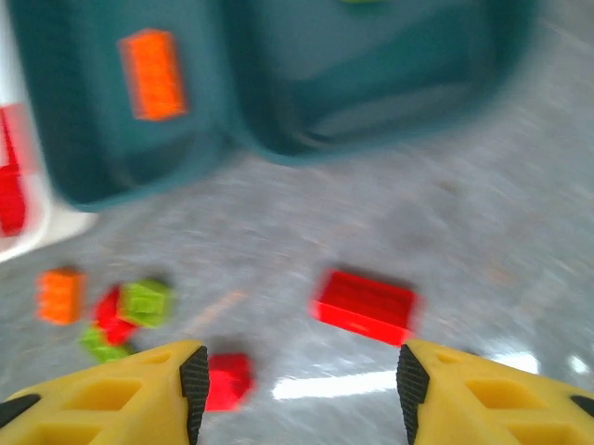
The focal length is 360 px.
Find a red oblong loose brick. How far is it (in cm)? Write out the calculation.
Pixel: (364, 304)
Edges: (319, 293), (412, 320)
Span in the image = √((412 - 319)² + (320 - 293)²) = 97 px
Physical span ≈ 6.0 cm
Depth = focal length × physical span / span in the image = 360 × 6.0 / 97 = 22.3 cm
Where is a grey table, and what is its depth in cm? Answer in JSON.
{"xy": [520, 241], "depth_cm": 22.2}
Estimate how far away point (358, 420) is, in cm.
26.8
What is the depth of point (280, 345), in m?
0.285
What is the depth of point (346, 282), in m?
0.246
